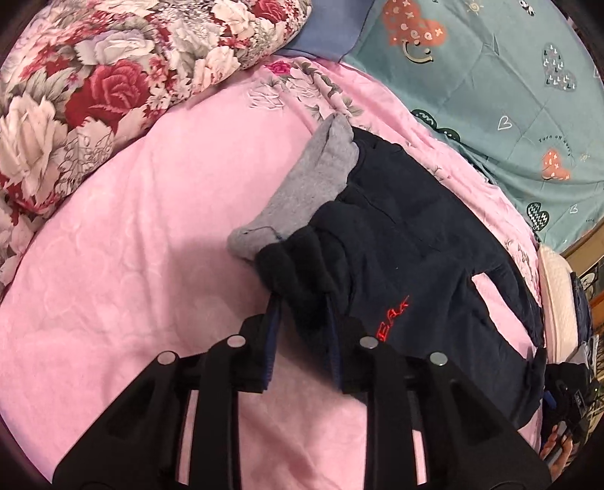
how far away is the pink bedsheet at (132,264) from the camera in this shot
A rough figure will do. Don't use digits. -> Twelve centimetres.
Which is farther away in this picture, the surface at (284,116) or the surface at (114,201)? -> The surface at (284,116).
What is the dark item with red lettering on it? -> A piece of clothing, likely a hoodie or sweatshirt
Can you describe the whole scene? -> A dark garment with a grey part and red lettering is spread out on a pink sheet, with the two jaws of a black gripper in front of it. Floral bedding lies at the upper left, and a teal fabric with hearts is at the upper right. At the right edge, part of a hand can be seen by a dark device.
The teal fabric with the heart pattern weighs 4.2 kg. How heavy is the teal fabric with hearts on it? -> The teal fabric weighs 4.2 kg.
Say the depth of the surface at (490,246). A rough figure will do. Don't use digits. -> Twenty-seven centimetres.
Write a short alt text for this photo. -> A black gripper reaches toward a dark garment with a grey section lying on pink bedding.
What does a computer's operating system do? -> It manages the computer's hardware and lets other programs run on it.
